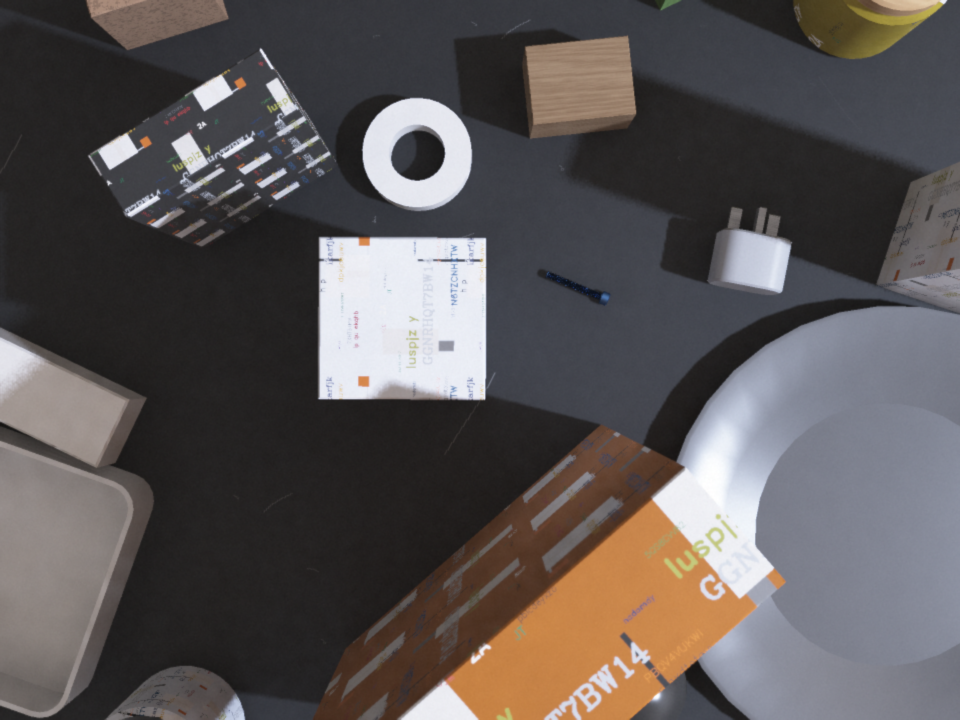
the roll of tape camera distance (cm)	73.6
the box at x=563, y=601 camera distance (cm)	44.5
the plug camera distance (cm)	71.7
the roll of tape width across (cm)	6.1
